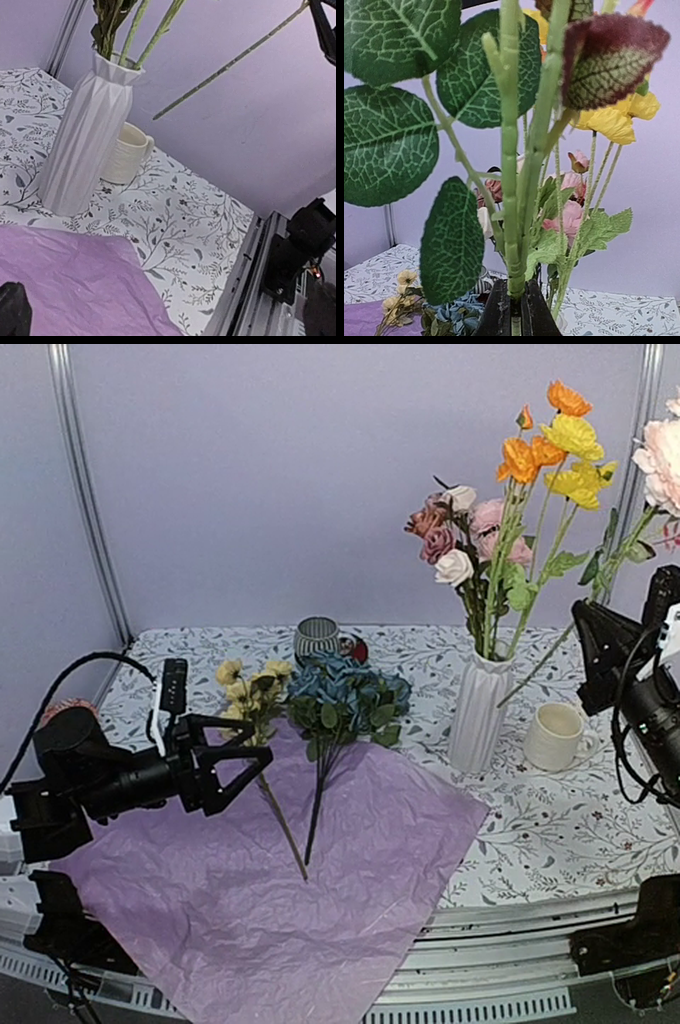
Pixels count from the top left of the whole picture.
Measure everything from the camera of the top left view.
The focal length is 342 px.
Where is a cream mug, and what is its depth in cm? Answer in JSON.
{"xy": [124, 153], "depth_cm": 58.4}
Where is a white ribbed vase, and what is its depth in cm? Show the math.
Pixel: (81, 147)
Endpoints: (59, 126), (112, 147)
Apparent size = sqrt((112 - 59)**2 + (147 - 126)**2) = 57 px
Actual size ~ 7.5 cm
Depth = focal length * actual size / apparent size = 342 * 7.5 / 57 = 45.0 cm
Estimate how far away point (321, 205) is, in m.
0.539
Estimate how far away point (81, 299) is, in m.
0.357
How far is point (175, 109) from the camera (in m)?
0.846
